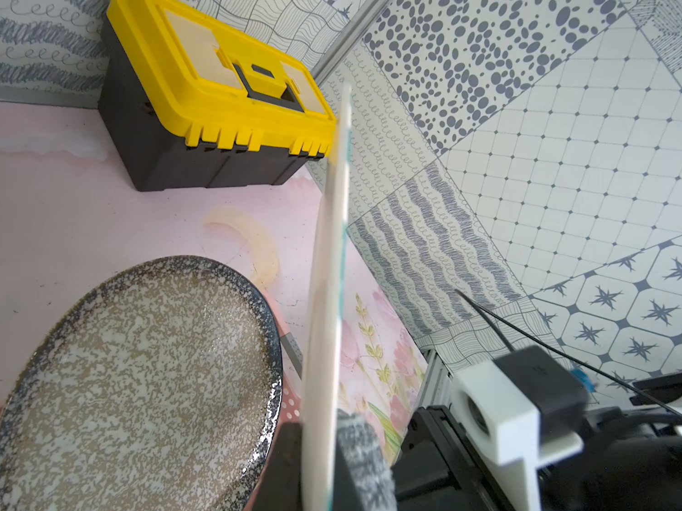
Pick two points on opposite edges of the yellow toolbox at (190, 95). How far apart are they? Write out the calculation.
Real size ~ 35.0 cm
Opposite edges: (101, 95), (321, 95)
Size in pixels = 321 - 101 = 220 px
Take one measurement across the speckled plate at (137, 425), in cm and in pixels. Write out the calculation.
Real size ~ 26.3 cm
Opposite edges: (7, 401), (280, 401)
Size in pixels = 280 - 7 = 273 px
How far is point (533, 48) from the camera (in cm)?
56.7
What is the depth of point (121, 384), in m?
0.250
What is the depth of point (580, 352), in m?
0.658
